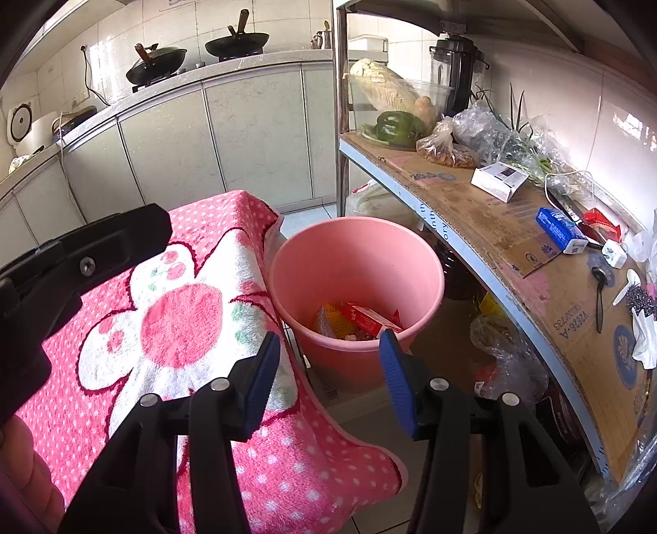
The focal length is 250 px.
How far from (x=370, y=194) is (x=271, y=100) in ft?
2.067

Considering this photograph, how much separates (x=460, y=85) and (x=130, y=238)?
24.01 inches

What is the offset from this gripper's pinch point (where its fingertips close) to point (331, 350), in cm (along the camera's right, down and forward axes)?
(0.1, 4.6, 12.7)

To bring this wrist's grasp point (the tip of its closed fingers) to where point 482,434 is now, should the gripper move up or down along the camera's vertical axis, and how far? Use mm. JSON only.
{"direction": "down", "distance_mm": 17}

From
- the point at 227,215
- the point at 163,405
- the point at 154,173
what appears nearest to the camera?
the point at 163,405

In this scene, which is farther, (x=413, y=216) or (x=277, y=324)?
(x=413, y=216)

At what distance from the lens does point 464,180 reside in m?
0.345

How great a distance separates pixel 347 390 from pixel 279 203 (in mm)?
965

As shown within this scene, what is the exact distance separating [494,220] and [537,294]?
0.117m

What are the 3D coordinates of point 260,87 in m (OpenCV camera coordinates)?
(-0.269, -0.715, 0.767)

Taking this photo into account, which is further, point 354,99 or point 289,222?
point 289,222

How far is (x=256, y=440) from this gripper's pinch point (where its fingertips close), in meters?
0.098

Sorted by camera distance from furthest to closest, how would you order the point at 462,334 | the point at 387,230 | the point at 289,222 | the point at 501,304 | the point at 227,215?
the point at 289,222 > the point at 462,334 > the point at 387,230 > the point at 227,215 > the point at 501,304

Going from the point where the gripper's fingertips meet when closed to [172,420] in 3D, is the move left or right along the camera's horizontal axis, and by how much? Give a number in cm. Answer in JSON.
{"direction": "left", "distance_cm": 5.2}

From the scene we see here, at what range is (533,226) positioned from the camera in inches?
10.15

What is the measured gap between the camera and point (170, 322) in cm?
22.6

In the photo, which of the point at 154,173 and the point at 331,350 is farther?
the point at 154,173

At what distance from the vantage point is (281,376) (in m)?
0.187

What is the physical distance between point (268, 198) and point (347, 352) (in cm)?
102.6

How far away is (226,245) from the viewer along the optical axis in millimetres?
289

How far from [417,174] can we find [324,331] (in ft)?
0.962

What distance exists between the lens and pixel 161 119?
27.60 inches

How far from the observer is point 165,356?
0.197m

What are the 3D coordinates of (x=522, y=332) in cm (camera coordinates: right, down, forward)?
(20.8, 6.6, 20.9)

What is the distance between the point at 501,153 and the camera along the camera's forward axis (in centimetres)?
37.7

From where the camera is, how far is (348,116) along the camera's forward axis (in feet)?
1.791

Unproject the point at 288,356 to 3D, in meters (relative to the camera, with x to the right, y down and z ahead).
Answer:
(-0.038, 0.079, 0.222)
